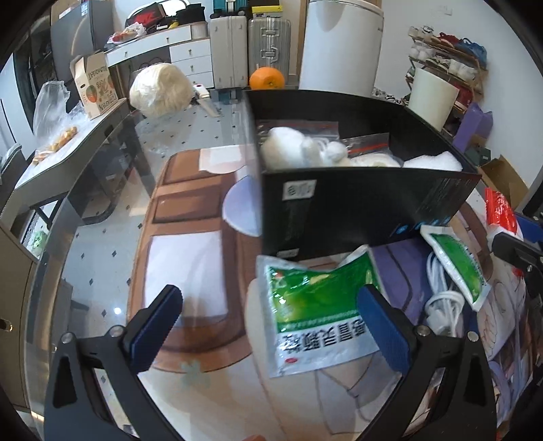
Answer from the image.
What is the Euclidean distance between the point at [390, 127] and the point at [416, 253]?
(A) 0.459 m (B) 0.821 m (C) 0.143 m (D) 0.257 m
C
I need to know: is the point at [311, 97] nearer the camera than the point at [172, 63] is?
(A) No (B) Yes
B
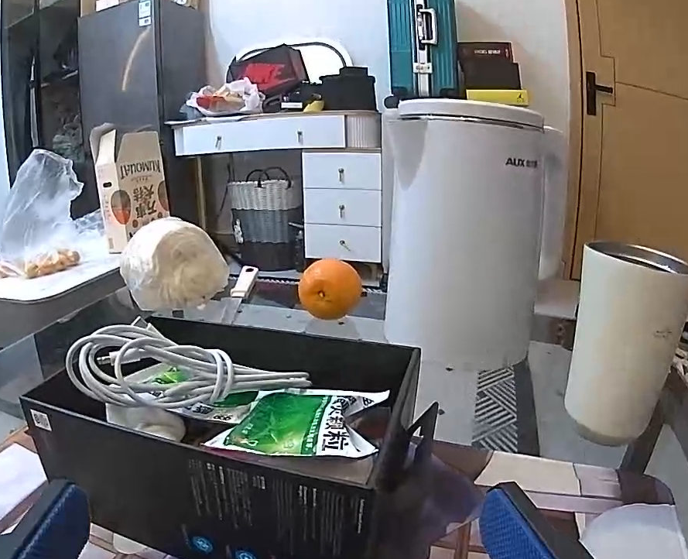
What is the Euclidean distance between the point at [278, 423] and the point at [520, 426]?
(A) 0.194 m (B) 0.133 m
A
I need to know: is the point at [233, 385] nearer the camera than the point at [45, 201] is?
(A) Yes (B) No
A
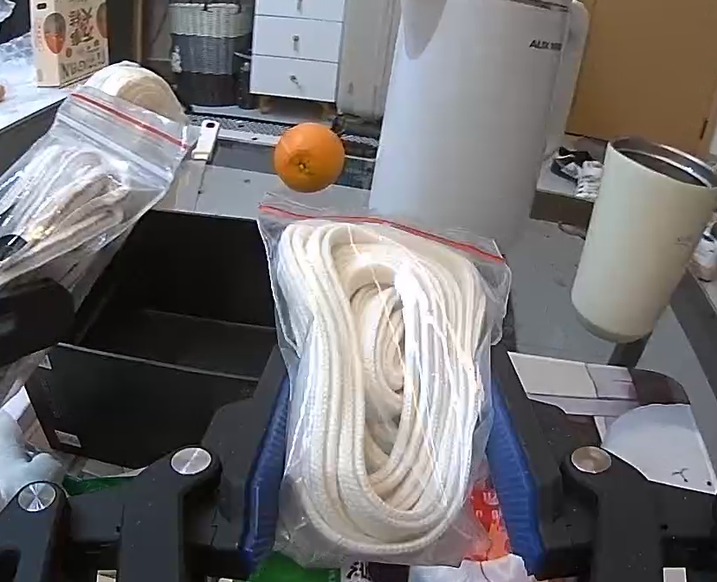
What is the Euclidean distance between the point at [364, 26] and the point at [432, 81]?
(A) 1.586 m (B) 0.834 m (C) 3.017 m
A
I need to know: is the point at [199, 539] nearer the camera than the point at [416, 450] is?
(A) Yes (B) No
A
